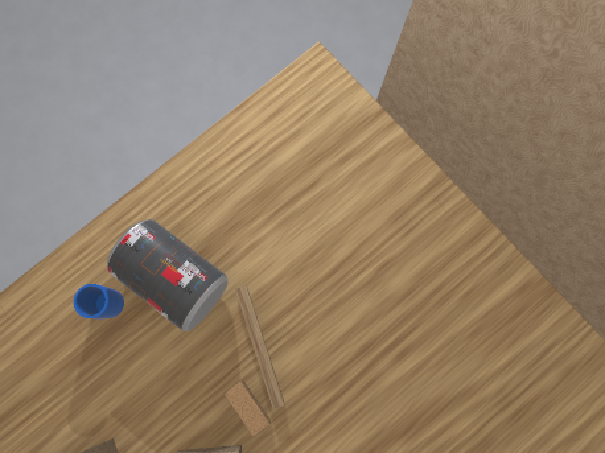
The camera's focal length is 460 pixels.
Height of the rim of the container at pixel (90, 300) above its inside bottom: 2 in
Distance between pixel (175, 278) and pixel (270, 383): 6 in
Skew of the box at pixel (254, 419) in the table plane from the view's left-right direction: 54 degrees
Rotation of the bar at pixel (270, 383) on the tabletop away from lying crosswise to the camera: 71 degrees
